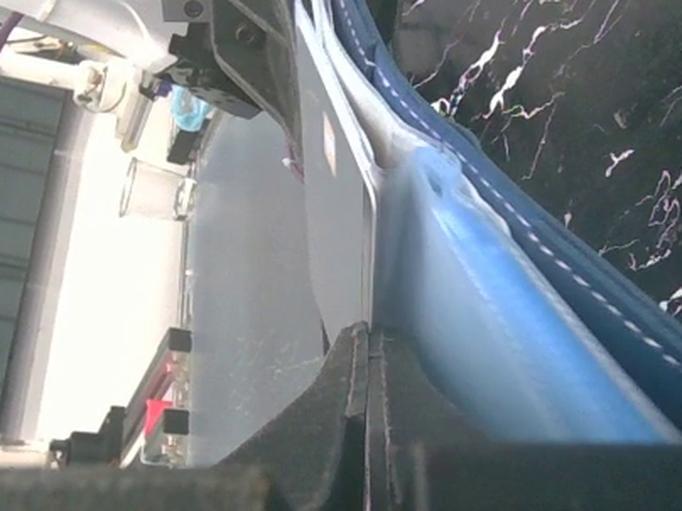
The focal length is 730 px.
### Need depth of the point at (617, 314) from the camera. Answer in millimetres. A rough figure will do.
Depth: 100 mm.

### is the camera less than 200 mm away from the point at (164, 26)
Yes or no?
no

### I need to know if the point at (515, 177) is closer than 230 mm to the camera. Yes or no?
no

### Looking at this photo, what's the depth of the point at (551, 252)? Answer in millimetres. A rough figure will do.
Close to 108 mm.

